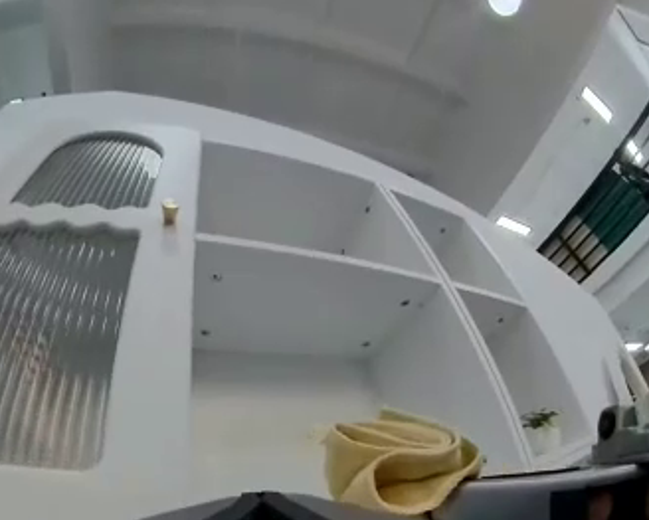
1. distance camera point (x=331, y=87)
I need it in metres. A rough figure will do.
Around 3.5 m.
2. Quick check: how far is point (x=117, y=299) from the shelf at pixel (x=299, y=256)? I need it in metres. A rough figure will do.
That's roughly 0.2 m.
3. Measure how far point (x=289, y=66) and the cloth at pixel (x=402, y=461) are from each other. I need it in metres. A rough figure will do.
Around 3.9 m, point to point.
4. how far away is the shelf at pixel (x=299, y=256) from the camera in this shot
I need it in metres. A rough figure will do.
The shelf at pixel (x=299, y=256) sits about 0.4 m away.
